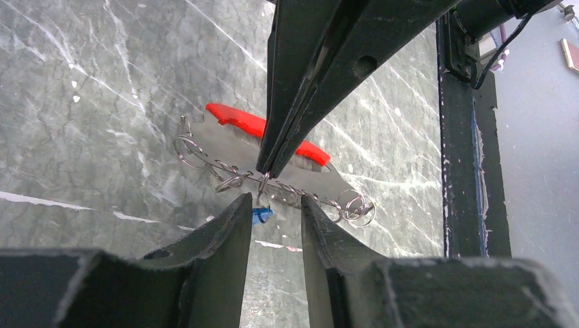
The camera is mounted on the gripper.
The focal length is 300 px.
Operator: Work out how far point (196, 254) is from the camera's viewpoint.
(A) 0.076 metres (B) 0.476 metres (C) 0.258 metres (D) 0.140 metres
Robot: A
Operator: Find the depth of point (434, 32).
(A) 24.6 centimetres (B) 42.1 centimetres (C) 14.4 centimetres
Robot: B
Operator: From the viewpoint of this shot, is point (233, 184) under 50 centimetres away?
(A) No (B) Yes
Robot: B
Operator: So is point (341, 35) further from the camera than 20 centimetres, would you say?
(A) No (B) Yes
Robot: A
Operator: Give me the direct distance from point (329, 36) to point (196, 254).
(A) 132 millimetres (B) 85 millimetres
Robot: B
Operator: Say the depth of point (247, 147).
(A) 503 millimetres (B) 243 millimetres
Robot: B
